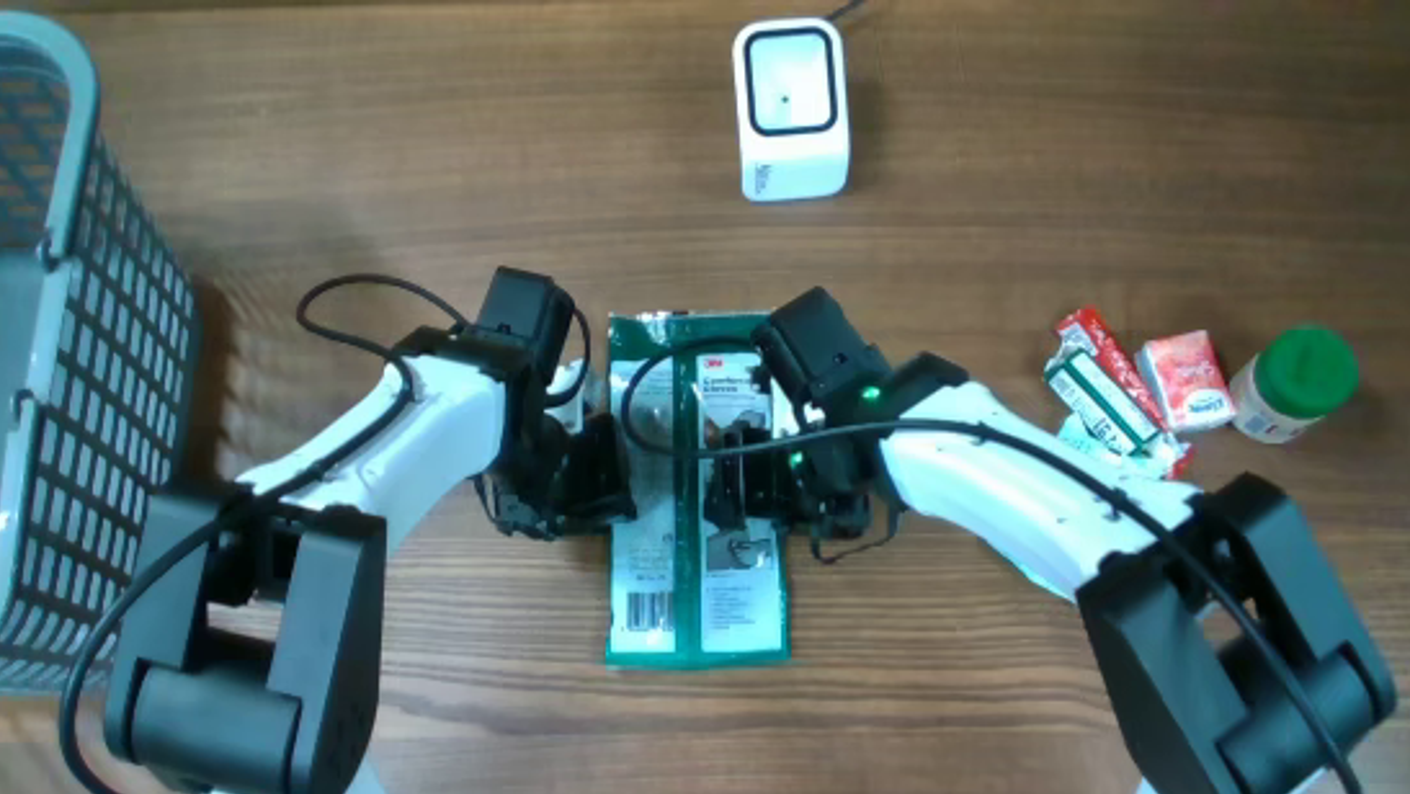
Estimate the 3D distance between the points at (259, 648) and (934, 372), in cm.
37.4
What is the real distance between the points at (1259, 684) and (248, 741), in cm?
40.4
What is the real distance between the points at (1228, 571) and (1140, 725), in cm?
7.8
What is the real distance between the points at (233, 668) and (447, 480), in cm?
16.4
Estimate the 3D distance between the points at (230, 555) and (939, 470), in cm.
33.7
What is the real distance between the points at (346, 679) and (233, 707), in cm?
4.5
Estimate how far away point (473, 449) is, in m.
0.631
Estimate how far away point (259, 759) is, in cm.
46.7
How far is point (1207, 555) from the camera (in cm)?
49.5
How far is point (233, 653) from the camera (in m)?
0.482
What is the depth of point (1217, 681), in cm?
45.9
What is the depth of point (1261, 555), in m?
0.465
